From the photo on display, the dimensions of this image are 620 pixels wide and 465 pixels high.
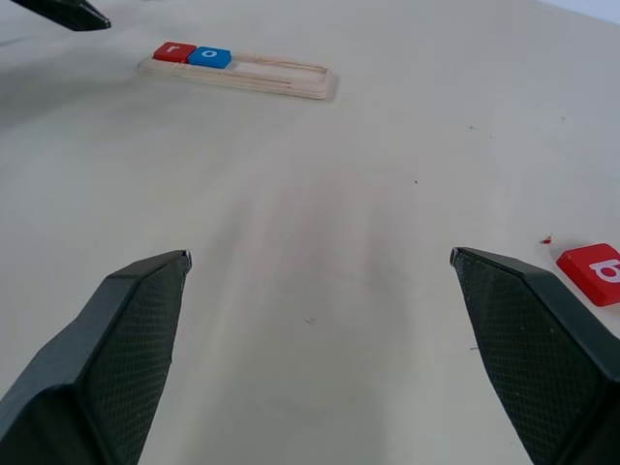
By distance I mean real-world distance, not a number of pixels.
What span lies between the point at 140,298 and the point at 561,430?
3.03 inches

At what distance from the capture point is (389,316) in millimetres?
174

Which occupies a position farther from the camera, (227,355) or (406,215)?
(406,215)

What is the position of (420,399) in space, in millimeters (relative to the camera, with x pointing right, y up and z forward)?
(45, -65, 147)

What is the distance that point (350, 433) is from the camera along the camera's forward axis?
0.460ft

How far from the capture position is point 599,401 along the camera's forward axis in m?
0.056

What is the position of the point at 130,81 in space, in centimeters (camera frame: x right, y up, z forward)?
(-15.1, 13.0, 32.9)

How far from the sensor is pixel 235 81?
0.331 m

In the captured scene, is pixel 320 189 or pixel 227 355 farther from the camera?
pixel 320 189

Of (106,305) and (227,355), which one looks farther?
(227,355)

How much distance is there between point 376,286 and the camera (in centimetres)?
18.6

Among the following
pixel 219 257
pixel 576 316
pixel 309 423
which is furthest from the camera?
pixel 219 257

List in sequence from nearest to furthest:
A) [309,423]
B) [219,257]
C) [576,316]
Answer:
[576,316], [309,423], [219,257]

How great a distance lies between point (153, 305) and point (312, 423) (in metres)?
0.092

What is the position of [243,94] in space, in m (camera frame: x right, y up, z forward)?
(-0.051, 0.116, 0.321)

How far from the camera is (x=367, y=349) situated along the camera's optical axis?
0.536ft

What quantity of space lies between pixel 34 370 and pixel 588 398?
0.276 feet

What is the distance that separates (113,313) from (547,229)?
0.747 feet

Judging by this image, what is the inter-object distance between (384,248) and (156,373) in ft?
0.475

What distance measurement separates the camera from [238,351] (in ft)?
0.532

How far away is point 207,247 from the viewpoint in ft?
0.670

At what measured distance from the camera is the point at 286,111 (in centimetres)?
30.2

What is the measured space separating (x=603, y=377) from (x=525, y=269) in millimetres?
25
